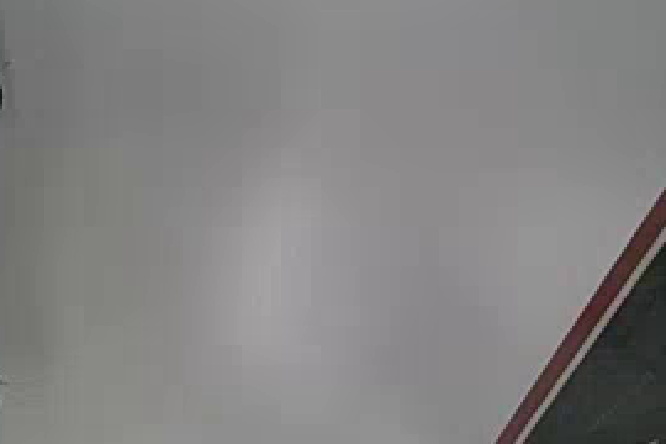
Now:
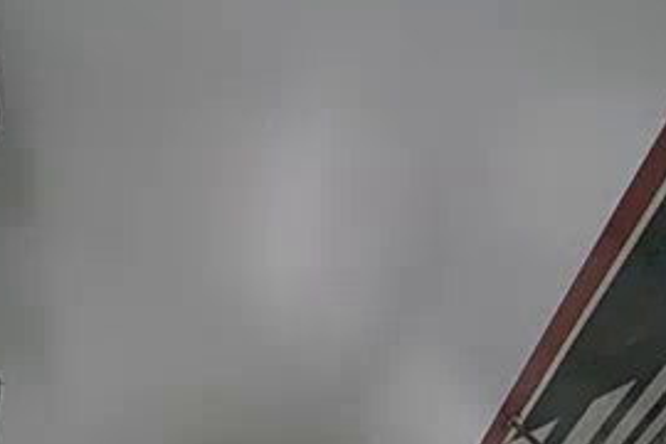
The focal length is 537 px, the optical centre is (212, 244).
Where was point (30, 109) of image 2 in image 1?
[135, 269]
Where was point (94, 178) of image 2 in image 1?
[168, 313]
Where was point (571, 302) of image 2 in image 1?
[536, 384]
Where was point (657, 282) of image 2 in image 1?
[619, 373]
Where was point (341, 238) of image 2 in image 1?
[339, 356]
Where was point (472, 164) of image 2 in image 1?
[447, 304]
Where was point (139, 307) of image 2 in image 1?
[179, 403]
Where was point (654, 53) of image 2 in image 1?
[596, 227]
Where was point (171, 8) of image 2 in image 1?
[243, 206]
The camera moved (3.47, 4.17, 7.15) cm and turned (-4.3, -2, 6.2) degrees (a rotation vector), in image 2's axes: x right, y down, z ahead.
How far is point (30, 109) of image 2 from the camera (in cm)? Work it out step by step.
In image 1: (135, 269)
Lens distortion: small
Without the rotation = (135, 269) rotated by (4.3, 2, -6.2) degrees = (155, 236)
Shift in y = 236 − 109 = 127 px
Pixels from centre = 236 − 244 = -8 px
Depth = (focal length × move down − pixels from centre × move ahead) ÷ shift = (537 × 4.17 − (-8) × 7.15) ÷ 127 = (2239.29 − (-57.2)) ÷ 127 = 2296.49 ÷ 127 = 18.1 cm
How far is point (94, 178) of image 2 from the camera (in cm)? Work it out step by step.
In image 1: (168, 313)
Lens distortion: small
Without the rotation = (168, 313) rotated by (4.3, 2, -6.2) degrees = (193, 276)
Shift in x = 193 − 94 = 99 px
Pixels from centre = 193 − 212 = -19 px
Depth = (focal length × move right − pixels from centre × move ahead) ÷ shift = (537 × 3.47 − (-19) × 7.15) ÷ 99 = (1863.39 − (-135.85)) ÷ 99 = 1999.24 ÷ 99 = 20.2 cm
